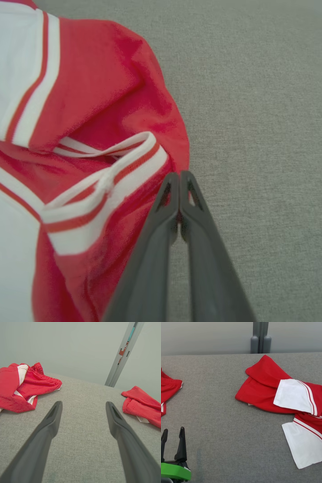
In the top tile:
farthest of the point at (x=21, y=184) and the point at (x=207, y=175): the point at (x=207, y=175)
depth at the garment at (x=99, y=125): 16.1 centimeters
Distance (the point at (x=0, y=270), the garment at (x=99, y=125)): 10.8 centimeters
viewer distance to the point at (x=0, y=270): 13.1 centimeters
